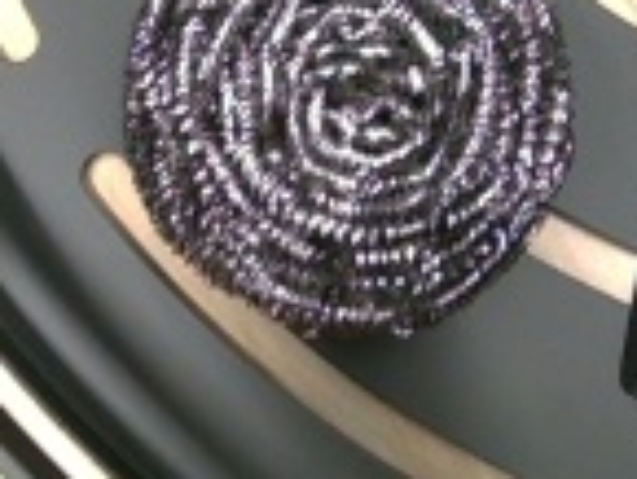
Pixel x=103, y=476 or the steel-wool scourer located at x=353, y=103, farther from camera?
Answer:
pixel x=103, y=476
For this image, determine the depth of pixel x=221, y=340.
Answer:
roughly 6.3 in
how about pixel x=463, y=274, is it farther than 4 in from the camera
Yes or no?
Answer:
yes
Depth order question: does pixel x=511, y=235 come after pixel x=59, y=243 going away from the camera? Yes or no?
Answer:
no
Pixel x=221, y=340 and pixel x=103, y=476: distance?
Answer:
roughly 1.2 in
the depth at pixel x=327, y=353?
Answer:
roughly 6.3 in
